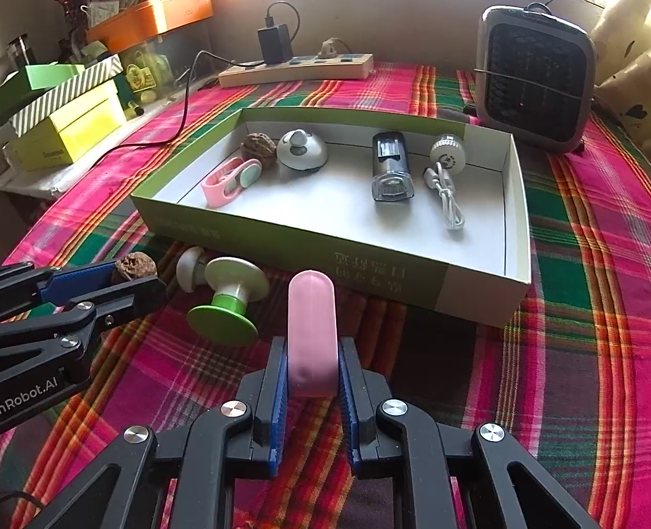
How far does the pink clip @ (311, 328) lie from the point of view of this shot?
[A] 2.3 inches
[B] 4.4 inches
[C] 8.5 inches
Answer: [B]
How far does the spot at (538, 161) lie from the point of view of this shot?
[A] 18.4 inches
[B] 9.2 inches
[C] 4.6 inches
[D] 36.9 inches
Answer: [B]
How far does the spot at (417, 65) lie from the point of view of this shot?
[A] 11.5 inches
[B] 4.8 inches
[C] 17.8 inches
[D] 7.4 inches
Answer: [C]
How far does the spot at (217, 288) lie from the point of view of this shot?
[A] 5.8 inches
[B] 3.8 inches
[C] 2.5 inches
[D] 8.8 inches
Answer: [A]
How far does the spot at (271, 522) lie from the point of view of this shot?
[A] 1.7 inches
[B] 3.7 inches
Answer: [B]
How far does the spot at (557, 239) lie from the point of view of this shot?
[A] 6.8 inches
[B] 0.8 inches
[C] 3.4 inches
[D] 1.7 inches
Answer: [A]
